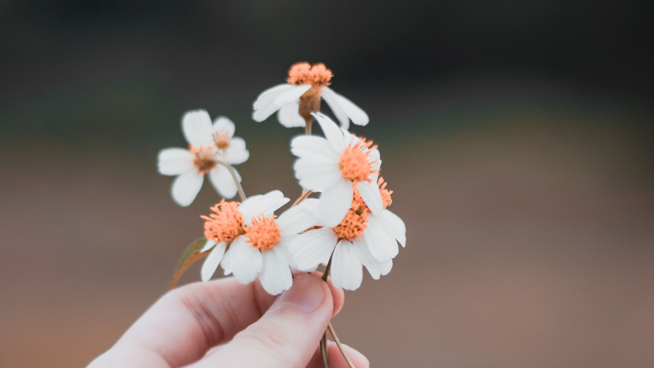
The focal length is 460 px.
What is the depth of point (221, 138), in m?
0.154
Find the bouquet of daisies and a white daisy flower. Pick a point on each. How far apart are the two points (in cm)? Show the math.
Bouquet of daisies: pixel (307, 219), depth ≈ 12.6 cm
White daisy flower: pixel (305, 99), depth ≈ 15.1 cm
Offset across the image ≈ 3.8 cm
Depth offset = 15.1 - 12.6 = 2.5 cm
Total distance = √(offset across the image² + depth offset²) = √(3.8² + 2.5²) = 4.5 cm
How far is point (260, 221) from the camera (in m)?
0.127
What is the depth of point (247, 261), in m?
0.123
